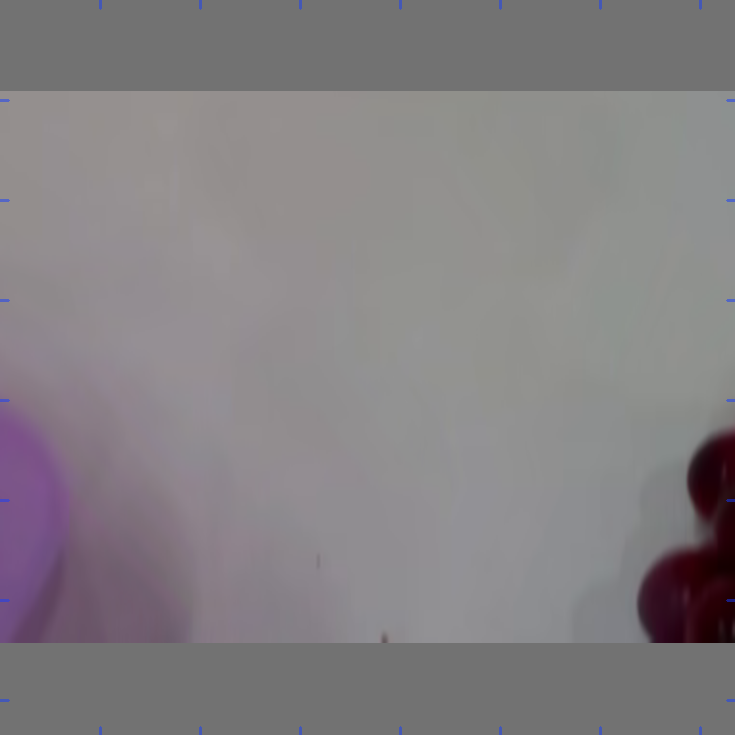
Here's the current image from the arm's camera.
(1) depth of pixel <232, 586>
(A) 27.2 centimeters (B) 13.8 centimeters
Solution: A
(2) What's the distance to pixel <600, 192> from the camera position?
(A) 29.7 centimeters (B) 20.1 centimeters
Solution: A
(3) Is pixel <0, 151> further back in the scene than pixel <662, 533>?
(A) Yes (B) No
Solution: A
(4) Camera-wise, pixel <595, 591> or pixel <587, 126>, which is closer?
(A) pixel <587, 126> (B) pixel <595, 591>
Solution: B
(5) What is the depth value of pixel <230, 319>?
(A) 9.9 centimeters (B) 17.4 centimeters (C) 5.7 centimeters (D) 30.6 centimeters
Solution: D
